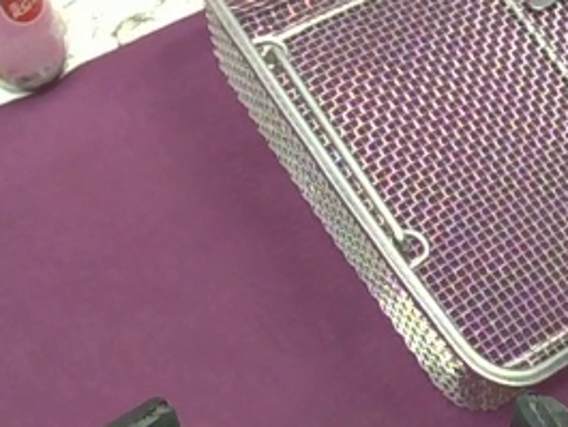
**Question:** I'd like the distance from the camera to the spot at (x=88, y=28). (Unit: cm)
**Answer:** approximately 46.2cm

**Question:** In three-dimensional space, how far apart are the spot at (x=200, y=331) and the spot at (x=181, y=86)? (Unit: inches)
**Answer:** approximately 5.2in

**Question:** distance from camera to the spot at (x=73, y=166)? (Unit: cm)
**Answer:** approximately 42.4cm

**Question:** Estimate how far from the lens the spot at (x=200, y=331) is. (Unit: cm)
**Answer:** approximately 38.8cm

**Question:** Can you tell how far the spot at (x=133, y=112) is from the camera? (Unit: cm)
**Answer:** approximately 43.8cm

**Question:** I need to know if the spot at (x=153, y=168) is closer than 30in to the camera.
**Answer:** yes

